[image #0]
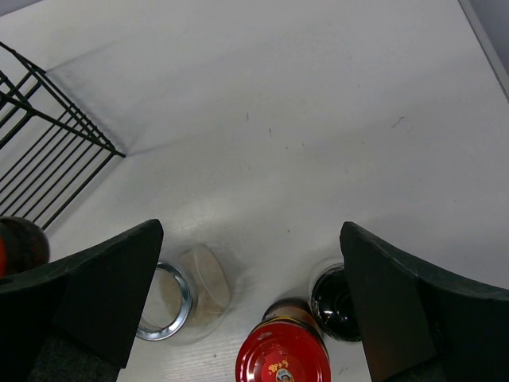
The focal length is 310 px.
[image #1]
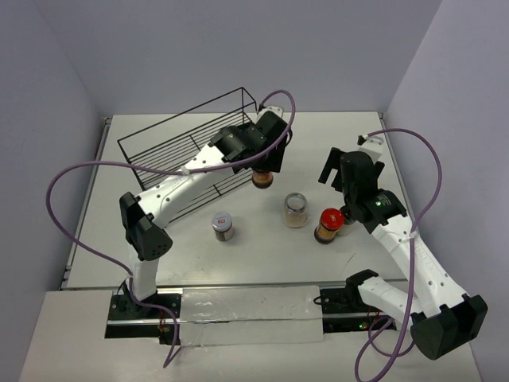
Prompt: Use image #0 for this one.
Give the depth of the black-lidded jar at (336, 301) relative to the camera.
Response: 23.3 centimetres

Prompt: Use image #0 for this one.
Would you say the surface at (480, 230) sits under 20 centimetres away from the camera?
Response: no

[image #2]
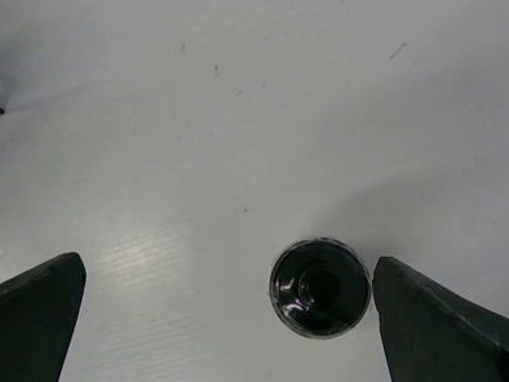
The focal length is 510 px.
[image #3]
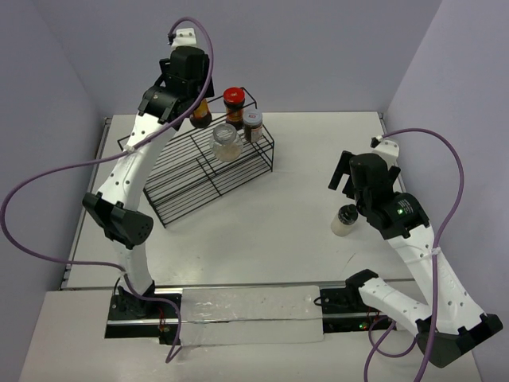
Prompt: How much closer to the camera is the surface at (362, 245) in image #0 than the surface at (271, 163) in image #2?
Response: 29.6 centimetres

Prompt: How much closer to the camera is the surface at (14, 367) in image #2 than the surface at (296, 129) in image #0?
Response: 27.0 centimetres

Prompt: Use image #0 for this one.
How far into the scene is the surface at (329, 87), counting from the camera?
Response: 37.9 centimetres

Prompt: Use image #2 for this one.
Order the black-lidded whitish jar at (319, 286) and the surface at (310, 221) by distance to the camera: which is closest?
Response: the black-lidded whitish jar at (319, 286)

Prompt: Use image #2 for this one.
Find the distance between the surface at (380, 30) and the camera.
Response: 42.0 centimetres

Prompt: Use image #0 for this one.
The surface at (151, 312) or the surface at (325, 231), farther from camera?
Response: the surface at (325, 231)

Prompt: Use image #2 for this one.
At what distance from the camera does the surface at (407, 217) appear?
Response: 39.4 centimetres

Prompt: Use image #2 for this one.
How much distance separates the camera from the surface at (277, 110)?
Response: 41.7 centimetres

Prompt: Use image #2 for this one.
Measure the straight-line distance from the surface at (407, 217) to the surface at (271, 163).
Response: 11.4 centimetres

